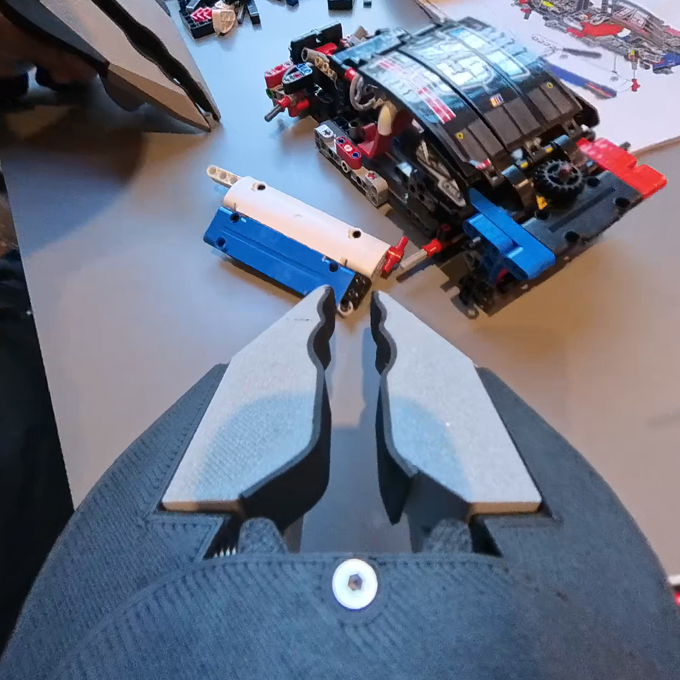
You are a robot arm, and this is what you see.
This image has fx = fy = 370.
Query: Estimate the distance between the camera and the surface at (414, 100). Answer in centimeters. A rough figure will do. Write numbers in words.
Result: Seventeen centimetres
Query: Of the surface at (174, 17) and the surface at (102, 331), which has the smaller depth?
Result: The surface at (102, 331)
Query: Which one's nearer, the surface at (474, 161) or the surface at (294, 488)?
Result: The surface at (294, 488)
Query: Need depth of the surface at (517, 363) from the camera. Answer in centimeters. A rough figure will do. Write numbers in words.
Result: Eighteen centimetres
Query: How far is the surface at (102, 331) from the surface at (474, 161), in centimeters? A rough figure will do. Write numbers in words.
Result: Twenty-one centimetres
